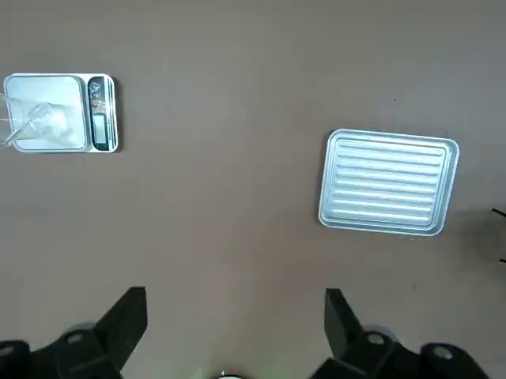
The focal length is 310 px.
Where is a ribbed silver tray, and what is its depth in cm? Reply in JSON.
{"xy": [387, 181], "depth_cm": 61.6}
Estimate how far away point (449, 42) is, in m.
0.56
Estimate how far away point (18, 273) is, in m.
0.68
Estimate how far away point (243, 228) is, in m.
0.65
